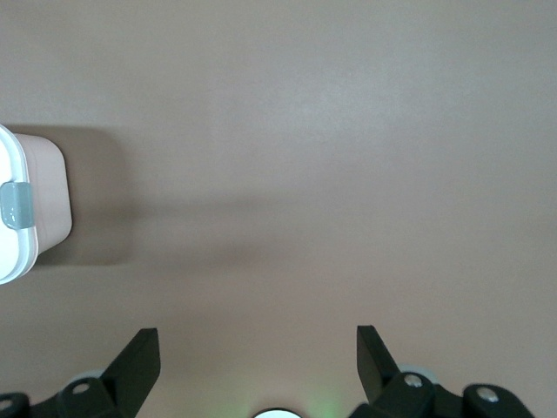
[request] For a straight-on approach to the lid at (18, 231), what lateral and vertical repositioning does the gripper need first? No need to be exact.
[reply] Left: 13 inches / up: 0 inches
[request] Approach-axis distance from fingertips to the lid at (18, 231), please. No need to be exact.
[reply] 11 inches
